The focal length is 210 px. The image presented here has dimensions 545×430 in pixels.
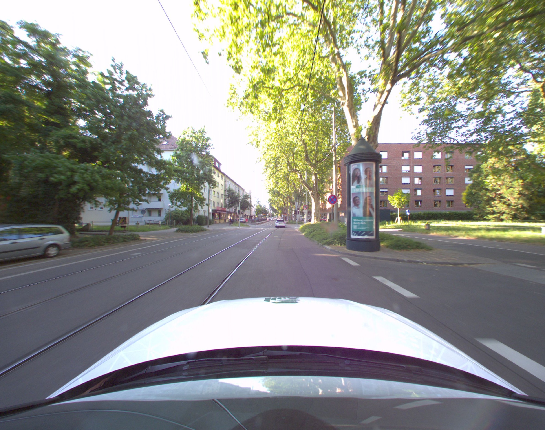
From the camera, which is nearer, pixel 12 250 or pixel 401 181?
pixel 12 250

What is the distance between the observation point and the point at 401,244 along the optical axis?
9748mm

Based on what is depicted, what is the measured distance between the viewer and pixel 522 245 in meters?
10.1

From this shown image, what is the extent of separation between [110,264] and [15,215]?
569 inches

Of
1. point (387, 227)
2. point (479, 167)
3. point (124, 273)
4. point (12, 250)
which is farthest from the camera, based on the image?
point (479, 167)

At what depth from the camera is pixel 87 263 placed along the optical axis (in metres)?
7.66

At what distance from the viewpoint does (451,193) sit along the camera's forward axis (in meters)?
53.4

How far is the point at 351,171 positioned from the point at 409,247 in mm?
4275

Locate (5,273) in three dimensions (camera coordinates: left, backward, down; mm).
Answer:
(8027, -6668, 1759)

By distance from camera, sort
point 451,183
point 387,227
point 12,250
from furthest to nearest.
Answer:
point 451,183
point 387,227
point 12,250

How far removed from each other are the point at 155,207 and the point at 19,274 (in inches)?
1482

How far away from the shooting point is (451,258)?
7504 mm

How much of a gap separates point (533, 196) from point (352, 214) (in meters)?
43.3

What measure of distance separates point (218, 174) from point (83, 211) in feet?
145

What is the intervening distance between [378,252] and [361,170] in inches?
143

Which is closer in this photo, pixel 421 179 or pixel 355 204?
pixel 355 204

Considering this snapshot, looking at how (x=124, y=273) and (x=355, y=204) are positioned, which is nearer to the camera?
(x=124, y=273)

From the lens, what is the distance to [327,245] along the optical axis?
11723mm

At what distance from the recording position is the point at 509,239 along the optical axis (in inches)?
456

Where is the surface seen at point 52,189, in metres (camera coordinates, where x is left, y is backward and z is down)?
(15.67, -15.71, -1.77)

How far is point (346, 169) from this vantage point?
10.0 meters

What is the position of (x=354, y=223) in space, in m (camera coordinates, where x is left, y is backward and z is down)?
(-3.76, -9.68, 0.37)

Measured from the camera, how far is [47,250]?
376 inches
